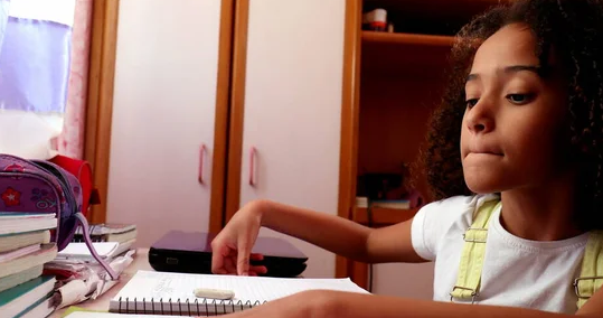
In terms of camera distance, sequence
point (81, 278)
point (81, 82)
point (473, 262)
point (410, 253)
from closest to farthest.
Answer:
1. point (81, 278)
2. point (473, 262)
3. point (410, 253)
4. point (81, 82)

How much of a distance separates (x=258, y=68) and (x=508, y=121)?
121 centimetres

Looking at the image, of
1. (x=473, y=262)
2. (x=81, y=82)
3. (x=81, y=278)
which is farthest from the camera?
(x=81, y=82)

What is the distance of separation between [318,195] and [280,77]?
0.40 m

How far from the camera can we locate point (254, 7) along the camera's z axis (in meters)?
1.76

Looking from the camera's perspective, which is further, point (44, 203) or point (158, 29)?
point (158, 29)

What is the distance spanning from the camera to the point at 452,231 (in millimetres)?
851

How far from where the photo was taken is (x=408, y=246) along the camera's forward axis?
97 cm

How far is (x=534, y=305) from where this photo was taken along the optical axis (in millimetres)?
680

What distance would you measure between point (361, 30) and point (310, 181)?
53 cm

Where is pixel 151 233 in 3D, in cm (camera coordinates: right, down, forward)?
(-46, 23, 170)

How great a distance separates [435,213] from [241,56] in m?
1.01

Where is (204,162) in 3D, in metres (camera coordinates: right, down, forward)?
(-0.30, 0.01, 1.72)

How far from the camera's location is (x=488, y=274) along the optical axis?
2.41ft

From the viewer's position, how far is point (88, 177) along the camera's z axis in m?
1.23

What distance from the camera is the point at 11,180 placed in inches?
24.0

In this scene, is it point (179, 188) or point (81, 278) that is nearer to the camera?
point (81, 278)

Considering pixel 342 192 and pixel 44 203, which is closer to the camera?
pixel 44 203

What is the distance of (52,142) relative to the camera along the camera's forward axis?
1306 millimetres

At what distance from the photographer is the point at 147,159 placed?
67.5 inches

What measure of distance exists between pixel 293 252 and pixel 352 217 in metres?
0.84

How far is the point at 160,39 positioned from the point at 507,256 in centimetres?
132

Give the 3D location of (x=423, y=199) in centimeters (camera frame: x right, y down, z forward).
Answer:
(44, 15, 201)
